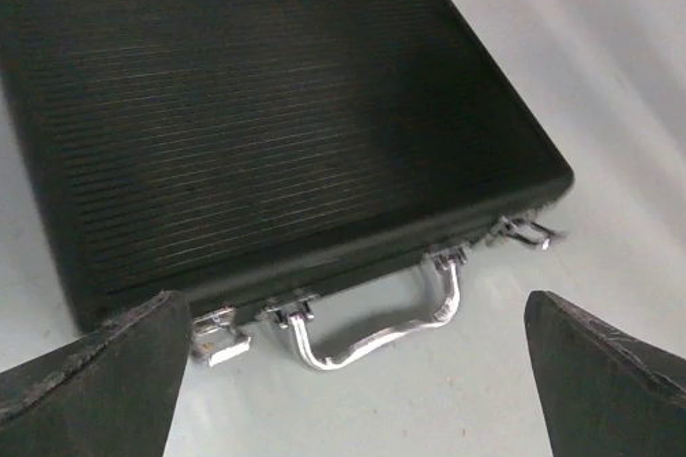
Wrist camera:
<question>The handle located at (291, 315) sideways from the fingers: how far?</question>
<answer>33 millimeters to the left</answer>
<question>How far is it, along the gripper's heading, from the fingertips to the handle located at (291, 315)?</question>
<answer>76 millimeters</answer>
